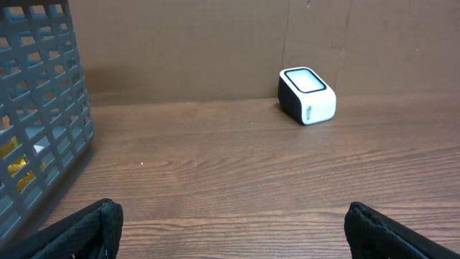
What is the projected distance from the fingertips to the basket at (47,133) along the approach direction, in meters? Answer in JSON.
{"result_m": 0.180}
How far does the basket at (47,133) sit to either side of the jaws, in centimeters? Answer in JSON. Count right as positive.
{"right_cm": -22.3}
